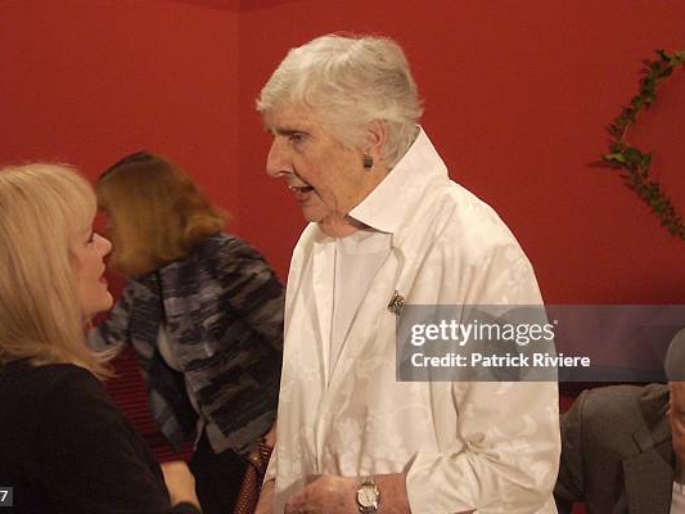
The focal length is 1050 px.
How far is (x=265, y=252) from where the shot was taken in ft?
11.0

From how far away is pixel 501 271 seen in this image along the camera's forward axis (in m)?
1.36

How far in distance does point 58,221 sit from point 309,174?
42 centimetres

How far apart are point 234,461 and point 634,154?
1.19 metres

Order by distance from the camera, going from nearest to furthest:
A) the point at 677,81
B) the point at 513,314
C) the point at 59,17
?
the point at 513,314
the point at 677,81
the point at 59,17

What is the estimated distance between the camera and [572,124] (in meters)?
2.53

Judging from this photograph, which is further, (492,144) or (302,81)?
(492,144)

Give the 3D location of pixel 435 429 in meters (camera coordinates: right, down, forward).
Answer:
(0.13, 0.23, 1.42)

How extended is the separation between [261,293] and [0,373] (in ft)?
4.37

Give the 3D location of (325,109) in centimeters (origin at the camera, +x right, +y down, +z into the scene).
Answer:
(-2, -21, 148)

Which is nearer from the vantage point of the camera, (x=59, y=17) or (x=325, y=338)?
(x=325, y=338)

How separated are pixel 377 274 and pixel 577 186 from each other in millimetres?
1167

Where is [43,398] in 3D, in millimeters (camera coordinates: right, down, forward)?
(-325, 154, 1133)

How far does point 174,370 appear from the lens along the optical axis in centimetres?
269

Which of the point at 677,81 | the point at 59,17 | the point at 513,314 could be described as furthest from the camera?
the point at 59,17

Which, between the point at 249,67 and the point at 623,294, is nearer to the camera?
the point at 623,294

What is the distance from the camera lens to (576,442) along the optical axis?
5.98 feet

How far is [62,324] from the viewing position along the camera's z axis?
122 cm

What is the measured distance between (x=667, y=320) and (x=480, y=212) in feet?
3.72

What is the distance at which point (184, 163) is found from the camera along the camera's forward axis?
3262mm

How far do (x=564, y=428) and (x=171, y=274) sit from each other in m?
1.13

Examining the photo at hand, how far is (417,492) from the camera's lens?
1.38 m

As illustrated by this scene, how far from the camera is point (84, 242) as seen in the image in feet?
4.20
